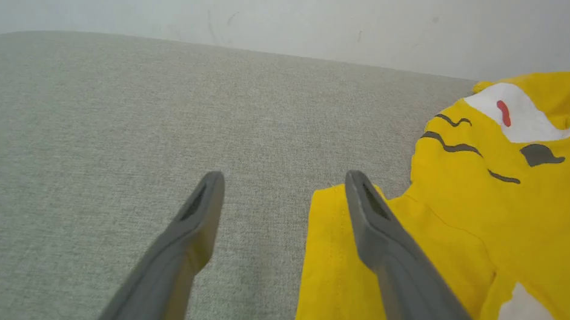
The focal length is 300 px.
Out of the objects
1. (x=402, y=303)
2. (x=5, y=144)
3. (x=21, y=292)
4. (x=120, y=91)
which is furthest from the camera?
(x=120, y=91)

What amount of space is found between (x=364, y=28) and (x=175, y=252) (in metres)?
0.535

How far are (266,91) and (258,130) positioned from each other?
70 mm

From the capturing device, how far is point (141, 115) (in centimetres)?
23.0

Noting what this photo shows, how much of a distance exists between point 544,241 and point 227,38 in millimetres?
520

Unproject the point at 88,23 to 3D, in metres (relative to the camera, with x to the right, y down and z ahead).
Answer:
(-0.348, -0.241, 0.519)

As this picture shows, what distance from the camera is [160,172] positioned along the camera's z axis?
18.7 centimetres

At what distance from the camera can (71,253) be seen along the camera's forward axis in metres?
0.148

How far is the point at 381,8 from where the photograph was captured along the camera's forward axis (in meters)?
0.487

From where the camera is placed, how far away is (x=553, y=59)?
21.15 inches

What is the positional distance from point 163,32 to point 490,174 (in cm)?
54.1

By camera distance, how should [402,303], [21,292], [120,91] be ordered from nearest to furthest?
1. [402,303]
2. [21,292]
3. [120,91]

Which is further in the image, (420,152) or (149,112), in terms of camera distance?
(149,112)

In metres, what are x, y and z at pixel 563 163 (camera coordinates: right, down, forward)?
(0.196, 0.003, 0.201)

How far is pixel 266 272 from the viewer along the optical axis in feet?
0.486

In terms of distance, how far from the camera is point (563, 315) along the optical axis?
132mm

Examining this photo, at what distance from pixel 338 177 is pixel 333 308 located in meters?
0.082

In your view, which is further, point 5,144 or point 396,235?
point 5,144

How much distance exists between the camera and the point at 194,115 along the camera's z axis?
236mm

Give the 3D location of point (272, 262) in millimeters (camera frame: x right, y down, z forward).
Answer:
(-6, 50, 152)

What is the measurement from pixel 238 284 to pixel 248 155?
0.280 feet

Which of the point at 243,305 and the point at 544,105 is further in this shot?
the point at 544,105

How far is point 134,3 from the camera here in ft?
1.621
